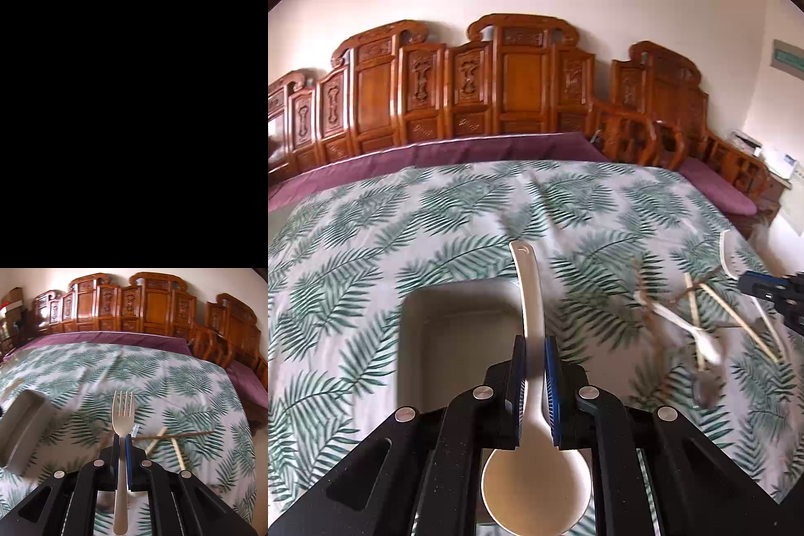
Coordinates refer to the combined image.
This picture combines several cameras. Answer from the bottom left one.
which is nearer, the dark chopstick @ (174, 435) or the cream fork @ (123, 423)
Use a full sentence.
For the dark chopstick @ (174, 435) versus the cream fork @ (123, 423), closer to the camera is the cream fork.
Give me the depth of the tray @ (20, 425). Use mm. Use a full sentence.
The estimated depth of the tray @ (20, 425) from the camera is 236 millimeters.
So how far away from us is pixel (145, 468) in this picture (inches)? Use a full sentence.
Seen from the camera, pixel (145, 468) lies at a depth of 2.9 inches.
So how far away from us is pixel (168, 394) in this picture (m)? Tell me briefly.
Pixel (168, 394) is at a depth of 0.340 meters.
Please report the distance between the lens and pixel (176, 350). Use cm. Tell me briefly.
Pixel (176, 350) appears at a camera distance of 80.2 centimeters.
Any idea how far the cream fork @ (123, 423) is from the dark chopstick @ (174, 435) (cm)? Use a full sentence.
In the real scene, the cream fork @ (123, 423) and the dark chopstick @ (174, 435) are separated by 16.2 centimeters, point to point.
